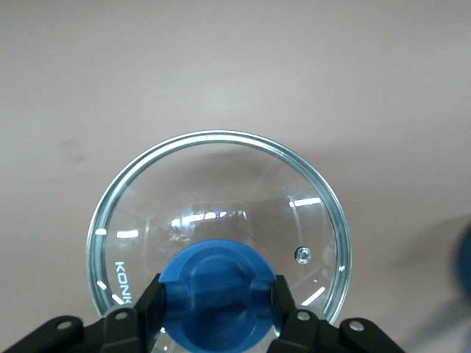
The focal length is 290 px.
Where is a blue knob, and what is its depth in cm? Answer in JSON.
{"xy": [217, 297], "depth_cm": 13.8}
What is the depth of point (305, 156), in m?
0.340
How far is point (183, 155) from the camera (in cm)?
29.4
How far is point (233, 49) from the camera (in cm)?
31.4
